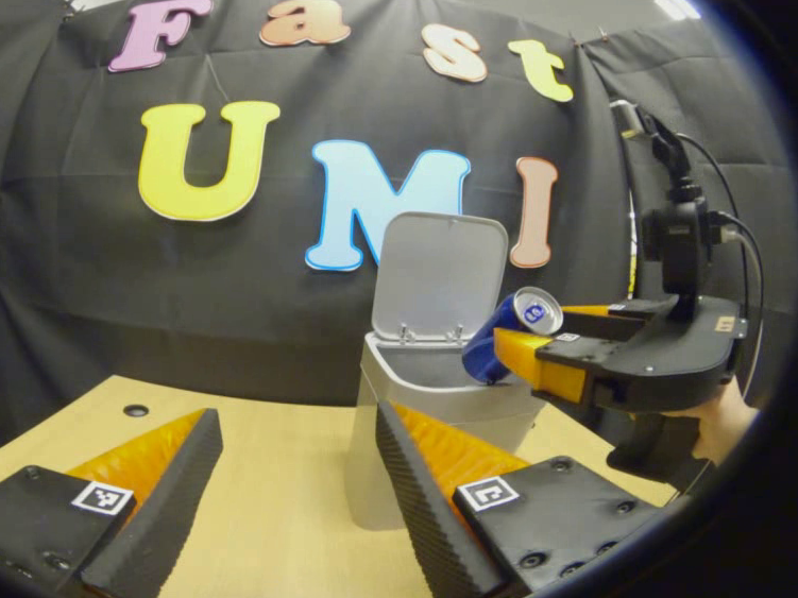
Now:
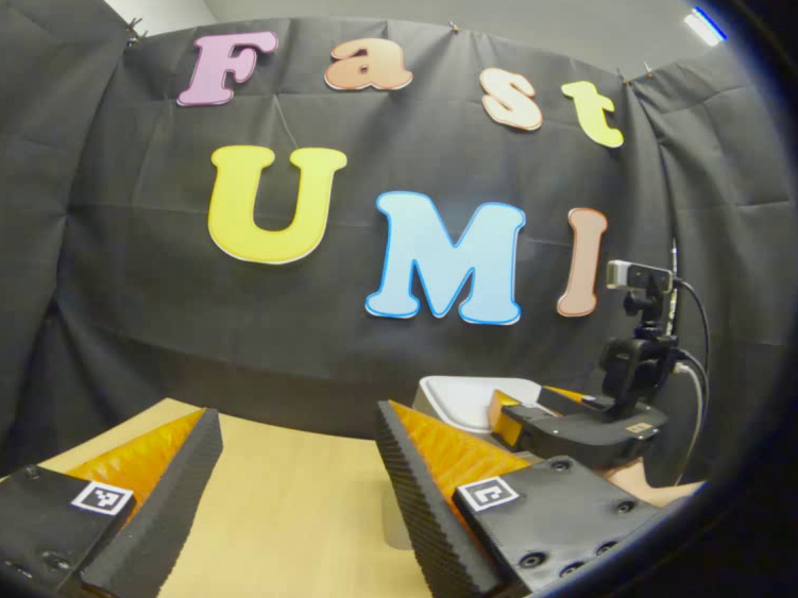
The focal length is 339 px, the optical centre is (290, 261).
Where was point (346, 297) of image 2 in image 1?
[285, 253]
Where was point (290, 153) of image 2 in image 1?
[221, 108]
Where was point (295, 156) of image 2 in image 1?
[227, 110]
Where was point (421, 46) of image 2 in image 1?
[361, 3]
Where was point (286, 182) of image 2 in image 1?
[217, 136]
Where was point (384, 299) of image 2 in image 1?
[324, 251]
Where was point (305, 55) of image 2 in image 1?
[241, 16]
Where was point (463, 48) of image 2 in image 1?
[406, 6]
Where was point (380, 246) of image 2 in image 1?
[318, 197]
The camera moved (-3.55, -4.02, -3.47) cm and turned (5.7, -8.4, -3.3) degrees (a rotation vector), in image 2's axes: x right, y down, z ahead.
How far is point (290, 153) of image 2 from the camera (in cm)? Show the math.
Same point in image 1: (221, 108)
Lens distortion: too large to triangulate
Estimated depth ≈ 85.6 cm
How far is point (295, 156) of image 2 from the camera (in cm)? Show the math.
Same point in image 1: (227, 110)
Lens distortion: too large to triangulate
Estimated depth ≈ 83.4 cm
